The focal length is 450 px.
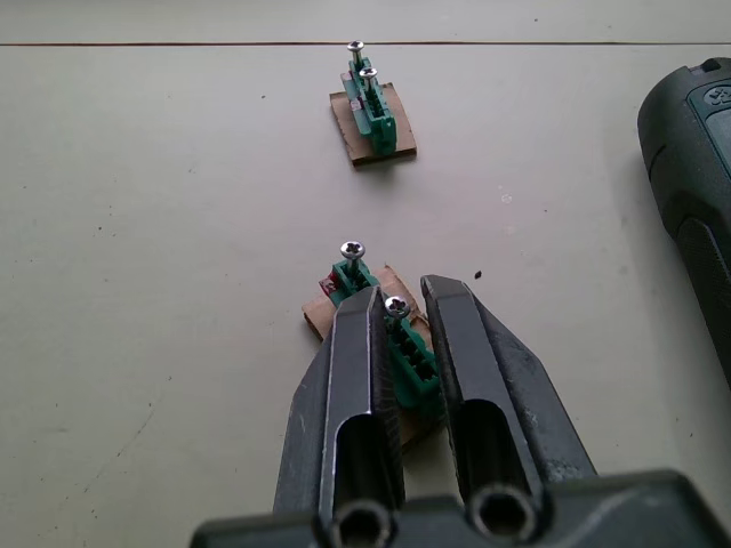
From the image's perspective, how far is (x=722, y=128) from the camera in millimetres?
124

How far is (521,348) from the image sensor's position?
2.84 inches

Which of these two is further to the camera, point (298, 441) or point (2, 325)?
point (2, 325)

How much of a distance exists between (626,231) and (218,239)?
130mm

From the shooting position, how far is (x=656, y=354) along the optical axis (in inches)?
4.70

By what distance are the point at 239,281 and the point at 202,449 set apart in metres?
0.049

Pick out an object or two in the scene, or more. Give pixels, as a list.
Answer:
- green connector strip [394, 341]

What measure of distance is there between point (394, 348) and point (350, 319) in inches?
0.89

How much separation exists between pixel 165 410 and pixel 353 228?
7.6cm

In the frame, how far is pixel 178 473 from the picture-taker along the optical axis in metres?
0.109

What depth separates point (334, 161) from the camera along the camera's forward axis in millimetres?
163

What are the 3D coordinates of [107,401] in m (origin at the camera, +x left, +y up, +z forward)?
(0.070, -0.035, 0.119)

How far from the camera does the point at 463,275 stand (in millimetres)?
134

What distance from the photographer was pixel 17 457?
4.47 inches

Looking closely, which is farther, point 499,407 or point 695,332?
point 695,332

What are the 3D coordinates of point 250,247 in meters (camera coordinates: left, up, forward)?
(0.037, 0.008, 0.143)

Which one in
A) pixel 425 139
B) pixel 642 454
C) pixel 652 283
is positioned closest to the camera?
pixel 642 454

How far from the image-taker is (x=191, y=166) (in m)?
0.162
